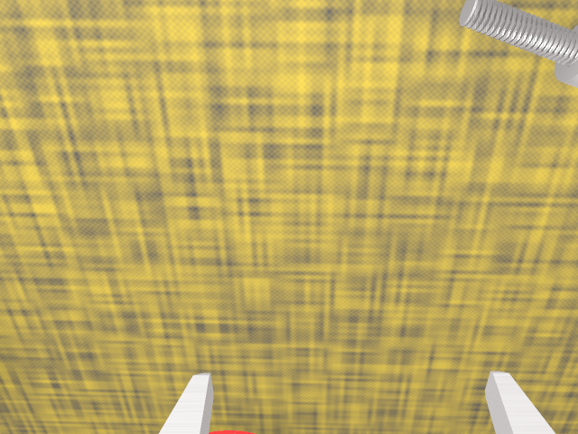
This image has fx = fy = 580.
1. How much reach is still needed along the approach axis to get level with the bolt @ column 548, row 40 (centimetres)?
Approx. 11.3cm
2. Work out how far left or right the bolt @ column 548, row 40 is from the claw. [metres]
Right by 0.074m
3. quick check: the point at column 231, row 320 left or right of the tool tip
Left
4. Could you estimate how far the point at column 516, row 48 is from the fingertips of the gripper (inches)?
Approx. 5.9in
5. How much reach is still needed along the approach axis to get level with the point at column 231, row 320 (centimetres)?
Approx. 13.2cm
